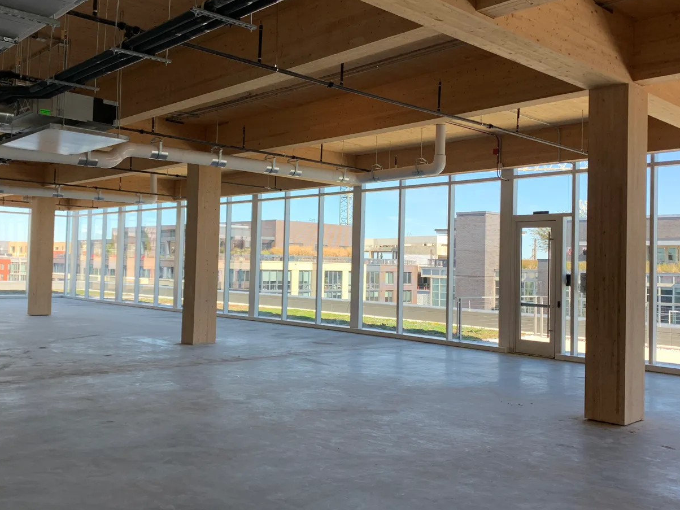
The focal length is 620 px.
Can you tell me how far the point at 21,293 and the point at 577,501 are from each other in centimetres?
2691

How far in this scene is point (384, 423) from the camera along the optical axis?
6324 millimetres

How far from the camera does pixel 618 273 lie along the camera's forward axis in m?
6.51

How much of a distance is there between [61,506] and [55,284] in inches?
1063

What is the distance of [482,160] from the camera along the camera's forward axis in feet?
38.8

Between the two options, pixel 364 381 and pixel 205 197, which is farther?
pixel 205 197

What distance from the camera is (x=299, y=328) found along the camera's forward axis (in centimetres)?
1582

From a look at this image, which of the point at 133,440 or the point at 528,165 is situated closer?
the point at 133,440

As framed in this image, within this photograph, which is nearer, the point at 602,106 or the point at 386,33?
the point at 386,33

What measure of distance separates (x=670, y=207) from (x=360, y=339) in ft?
22.2

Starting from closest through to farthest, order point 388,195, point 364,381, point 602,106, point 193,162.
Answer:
point 602,106
point 364,381
point 193,162
point 388,195

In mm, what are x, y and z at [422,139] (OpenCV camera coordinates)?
(1624, -2286, 12162)

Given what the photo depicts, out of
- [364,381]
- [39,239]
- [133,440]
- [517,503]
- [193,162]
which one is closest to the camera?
[517,503]

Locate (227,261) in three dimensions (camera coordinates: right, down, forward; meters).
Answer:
(-3.50, 0.20, 19.52)

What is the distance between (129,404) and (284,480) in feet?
10.0

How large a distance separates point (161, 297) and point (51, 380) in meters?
14.2

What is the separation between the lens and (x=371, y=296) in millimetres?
15097

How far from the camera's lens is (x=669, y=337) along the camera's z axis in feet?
33.8

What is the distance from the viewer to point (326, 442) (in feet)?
18.4

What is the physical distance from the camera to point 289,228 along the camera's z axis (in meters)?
17.3

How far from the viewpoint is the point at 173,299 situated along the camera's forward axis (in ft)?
70.2

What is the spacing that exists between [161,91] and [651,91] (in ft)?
19.8

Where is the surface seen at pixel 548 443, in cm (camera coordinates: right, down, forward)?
(193, 175, 574)
